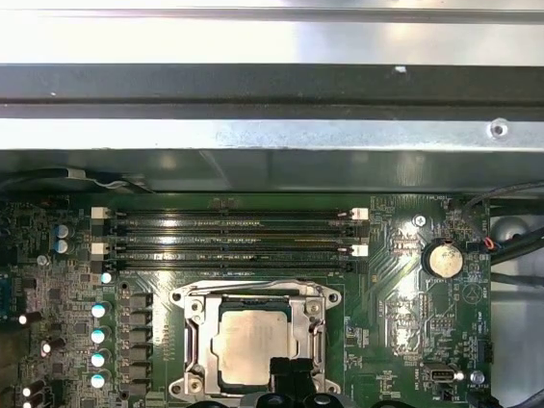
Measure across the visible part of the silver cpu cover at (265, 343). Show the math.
Actual span ≈ 8.2 cm
Opposite edges: (185, 343), (324, 343)
Apparent span = 324 − 185 = 139 px
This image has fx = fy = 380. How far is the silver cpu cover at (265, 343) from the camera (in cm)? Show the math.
Distance = focal length × actual span / apparent span = 380 × 8.2 / 139 = 22.4 cm
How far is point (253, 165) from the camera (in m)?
0.160
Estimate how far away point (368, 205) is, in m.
0.231
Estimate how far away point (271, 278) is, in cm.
23.0
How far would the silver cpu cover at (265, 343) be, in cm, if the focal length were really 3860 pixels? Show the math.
Distance = focal length × actual span / apparent span = 3860 × 8.2 / 139 = 227.7 cm
